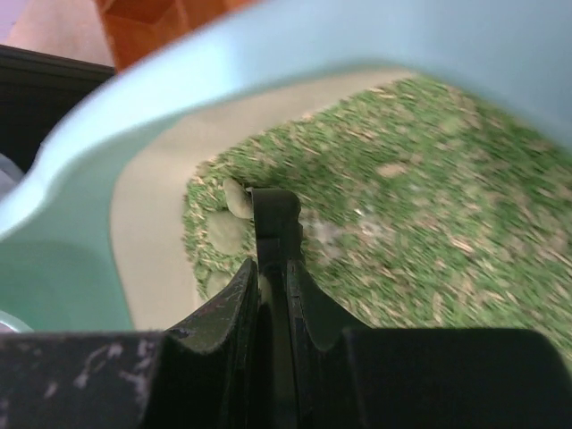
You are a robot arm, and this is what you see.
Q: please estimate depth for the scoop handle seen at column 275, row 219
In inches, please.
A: 7 inches.
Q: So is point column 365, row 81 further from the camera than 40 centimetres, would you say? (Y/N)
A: N.
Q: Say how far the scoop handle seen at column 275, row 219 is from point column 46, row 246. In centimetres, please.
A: 13 centimetres.
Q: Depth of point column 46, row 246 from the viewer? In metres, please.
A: 0.20 metres.
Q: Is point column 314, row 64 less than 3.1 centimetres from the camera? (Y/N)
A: N.
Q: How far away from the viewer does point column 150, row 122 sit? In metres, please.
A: 0.09 metres.
